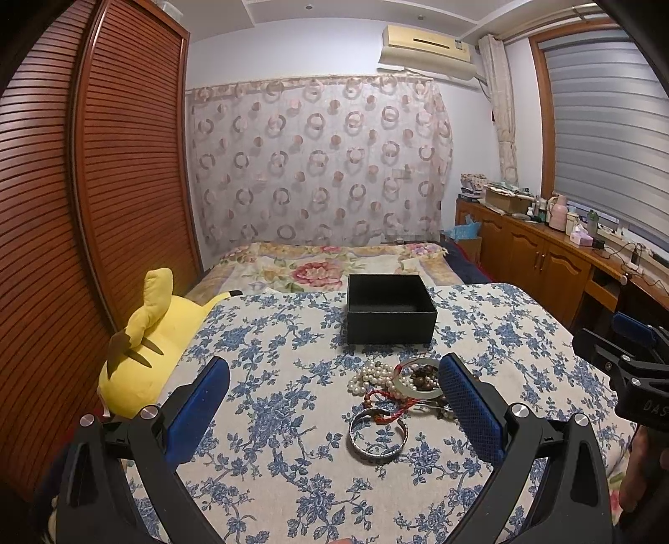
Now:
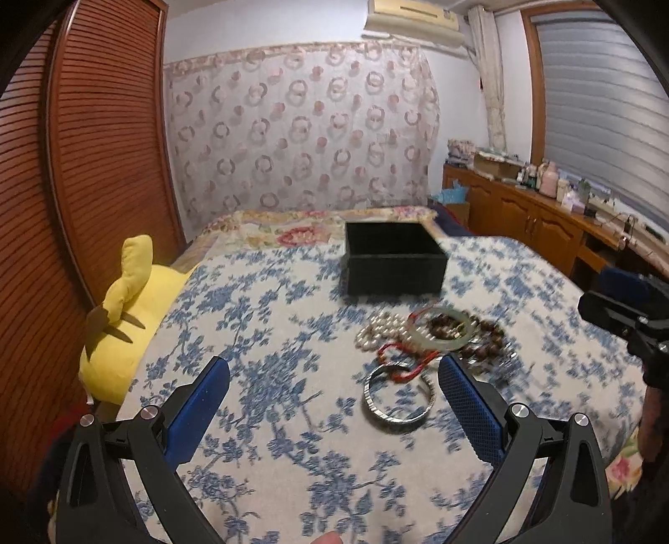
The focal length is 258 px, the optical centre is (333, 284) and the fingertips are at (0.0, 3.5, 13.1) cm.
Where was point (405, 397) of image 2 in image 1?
[384, 436]
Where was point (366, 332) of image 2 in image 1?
[358, 379]
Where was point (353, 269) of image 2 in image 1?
[352, 322]
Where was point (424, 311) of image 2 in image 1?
[410, 362]
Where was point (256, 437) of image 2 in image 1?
[259, 459]
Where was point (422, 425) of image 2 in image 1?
[395, 460]
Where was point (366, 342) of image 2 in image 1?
[356, 387]
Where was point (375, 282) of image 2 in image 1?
[371, 334]
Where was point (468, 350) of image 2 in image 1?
[443, 399]
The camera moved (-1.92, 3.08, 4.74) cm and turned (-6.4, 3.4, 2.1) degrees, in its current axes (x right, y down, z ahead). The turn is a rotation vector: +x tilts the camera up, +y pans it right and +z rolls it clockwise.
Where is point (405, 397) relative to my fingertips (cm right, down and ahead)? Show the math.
Same point in image 1: (384, 436)
Lens distortion: significant, but it mostly cancels in the depth
Without the rotation = (384, 436) rotated by (6.4, -3.4, -2.1) degrees = (371, 397)
Parallax in x = 371 - 405 = -34 px
Pixels from centre = 371 - 333 = 38 px
Depth = (focal length × move right - pixels from centre × move ahead) / parallax = (258 × (-1.92) - 38 × 4.74) / (-34) = (-495.36 - 180.12) / (-34) = -675.48 / (-34) = 19.9 cm
Right of the camera ≈ 6.1 cm
Down from the camera ≈ 9.6 cm
Offset = (right, down, depth) - fingertips = (6.1, 9.6, 19.9) - (0.0, 3.5, 13.1) = (6.1, 6.1, 6.8) cm
Between the fingers? no
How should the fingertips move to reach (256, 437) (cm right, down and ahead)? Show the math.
Same point in image 1: (259, 459)
Lens distortion: too large to triangulate
Depth ≈ 17.4 cm
Right of the camera ≈ -6.3 cm
Down from the camera ≈ 12.3 cm
Offset = (right, down, depth) - fingertips = (-6.3, 12.3, 17.4) - (0.0, 3.5, 13.1) = (-6.3, 8.8, 4.3) cm
Between the fingers? no
